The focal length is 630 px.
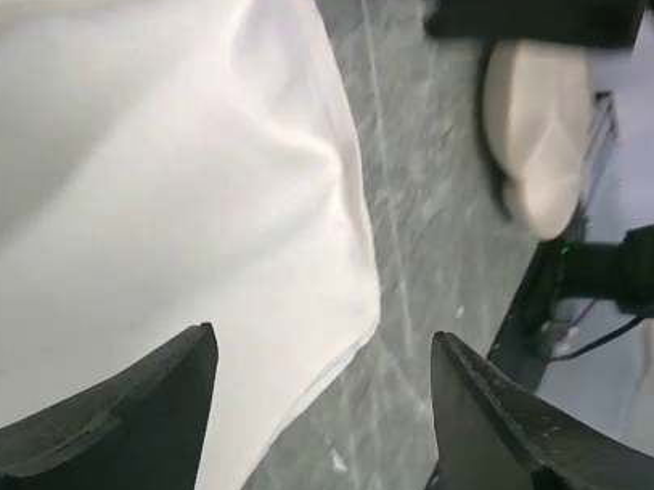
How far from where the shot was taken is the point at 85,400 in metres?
0.10

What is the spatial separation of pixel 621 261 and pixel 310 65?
415 millimetres

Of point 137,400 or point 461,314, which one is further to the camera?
point 461,314

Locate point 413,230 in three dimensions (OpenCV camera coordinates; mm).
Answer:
(62, -10, 446)

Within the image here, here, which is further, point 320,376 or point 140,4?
point 320,376

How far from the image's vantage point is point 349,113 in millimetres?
367

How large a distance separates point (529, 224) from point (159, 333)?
0.37 metres

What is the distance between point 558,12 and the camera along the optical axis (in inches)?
9.36

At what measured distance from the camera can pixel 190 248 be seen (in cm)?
28.7

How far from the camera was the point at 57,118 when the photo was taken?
0.772ft

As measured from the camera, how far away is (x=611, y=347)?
0.92 m

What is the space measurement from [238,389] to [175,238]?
8.4cm

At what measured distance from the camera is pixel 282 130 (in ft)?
1.08

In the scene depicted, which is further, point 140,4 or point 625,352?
point 625,352

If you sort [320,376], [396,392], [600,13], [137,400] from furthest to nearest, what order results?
1. [396,392]
2. [320,376]
3. [600,13]
4. [137,400]

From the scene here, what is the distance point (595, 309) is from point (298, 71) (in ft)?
1.86

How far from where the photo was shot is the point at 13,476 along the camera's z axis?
6.4 cm

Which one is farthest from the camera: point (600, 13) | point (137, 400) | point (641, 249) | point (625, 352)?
point (625, 352)

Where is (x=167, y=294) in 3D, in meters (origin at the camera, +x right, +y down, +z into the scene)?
(-0.070, 0.022, 0.278)

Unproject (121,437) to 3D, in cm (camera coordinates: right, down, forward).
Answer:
(-3.0, 2.8, 9.0)

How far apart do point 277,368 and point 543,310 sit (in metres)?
0.40

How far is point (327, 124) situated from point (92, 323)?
6.82 inches

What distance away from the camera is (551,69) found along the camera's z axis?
548mm
